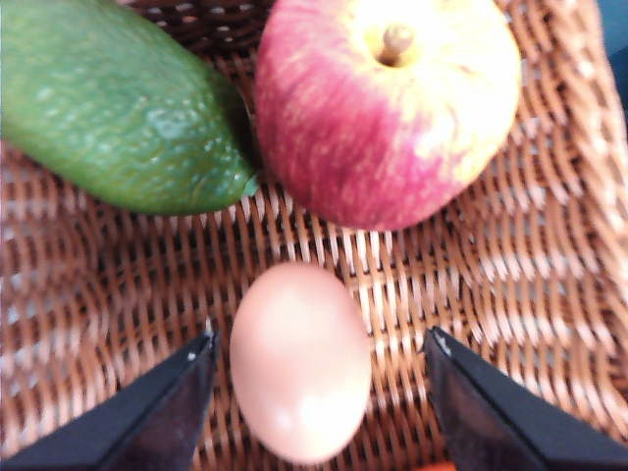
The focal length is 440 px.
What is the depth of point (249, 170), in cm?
13.7
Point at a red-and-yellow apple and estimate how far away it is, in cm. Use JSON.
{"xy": [387, 100], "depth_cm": 9.8}
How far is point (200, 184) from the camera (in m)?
0.127
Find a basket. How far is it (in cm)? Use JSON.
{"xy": [517, 269], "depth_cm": 15.1}
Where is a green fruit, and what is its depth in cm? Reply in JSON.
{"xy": [108, 102], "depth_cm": 11.0}
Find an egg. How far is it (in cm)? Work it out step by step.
Position in the image: (299, 345)
Edge pixels: (231, 363), (370, 363)
Apparent span = 370 - 231 = 139 px
True span ≈ 4.2 cm
Depth = focal length × true span / apparent span = 440 × 4.2 / 139 = 13.3 cm
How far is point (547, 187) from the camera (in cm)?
13.9
